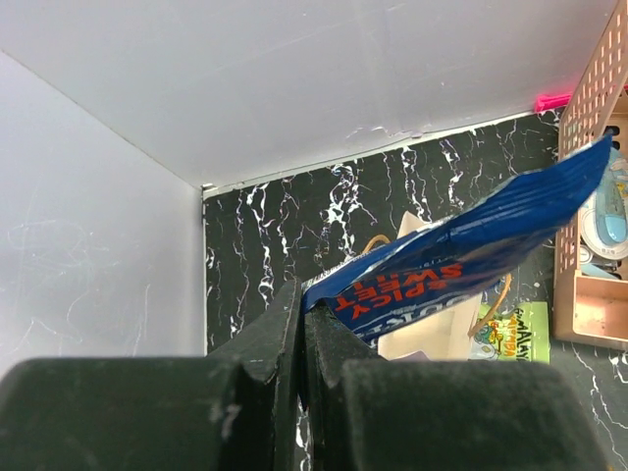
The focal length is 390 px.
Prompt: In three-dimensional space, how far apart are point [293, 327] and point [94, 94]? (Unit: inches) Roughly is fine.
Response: 21

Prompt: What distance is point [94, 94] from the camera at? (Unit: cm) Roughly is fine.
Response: 50

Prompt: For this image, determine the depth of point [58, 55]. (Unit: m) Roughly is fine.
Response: 0.44

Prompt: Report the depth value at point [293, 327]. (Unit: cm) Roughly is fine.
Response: 9

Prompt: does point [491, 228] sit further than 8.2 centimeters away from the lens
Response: yes

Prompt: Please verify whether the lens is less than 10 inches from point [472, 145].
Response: no

